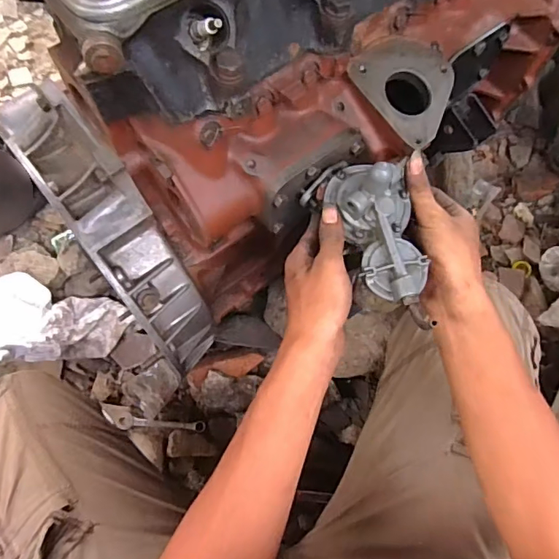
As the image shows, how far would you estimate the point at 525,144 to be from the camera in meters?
0.91

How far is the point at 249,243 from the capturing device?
598 mm

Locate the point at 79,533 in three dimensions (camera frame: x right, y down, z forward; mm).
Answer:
(-187, 237, 452)

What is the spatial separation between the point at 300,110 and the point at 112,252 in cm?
22.5

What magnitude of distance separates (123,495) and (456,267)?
0.39 m

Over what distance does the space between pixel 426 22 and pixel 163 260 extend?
0.35m

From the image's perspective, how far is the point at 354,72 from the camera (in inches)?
17.57

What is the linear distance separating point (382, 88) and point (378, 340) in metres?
0.31

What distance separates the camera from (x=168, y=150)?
0.41 metres

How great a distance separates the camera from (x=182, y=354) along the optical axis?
0.55 m

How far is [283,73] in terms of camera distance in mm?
408

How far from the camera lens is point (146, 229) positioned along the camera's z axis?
1.564ft

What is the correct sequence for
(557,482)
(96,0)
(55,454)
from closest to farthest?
1. (96,0)
2. (557,482)
3. (55,454)

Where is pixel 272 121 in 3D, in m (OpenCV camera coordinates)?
(-0.006, -0.144, 0.441)

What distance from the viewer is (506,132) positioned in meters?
0.93

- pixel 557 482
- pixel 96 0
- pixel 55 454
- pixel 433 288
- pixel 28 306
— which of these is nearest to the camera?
pixel 96 0

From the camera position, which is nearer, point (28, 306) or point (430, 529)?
point (430, 529)

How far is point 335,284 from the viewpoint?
1.256ft

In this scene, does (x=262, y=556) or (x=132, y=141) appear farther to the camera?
(x=132, y=141)

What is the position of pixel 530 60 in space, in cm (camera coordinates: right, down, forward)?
(29.4, -25.7, 56.8)

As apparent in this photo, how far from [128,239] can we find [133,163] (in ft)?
0.24

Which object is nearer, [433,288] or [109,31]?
[109,31]

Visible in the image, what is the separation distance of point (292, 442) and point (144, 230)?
0.812ft
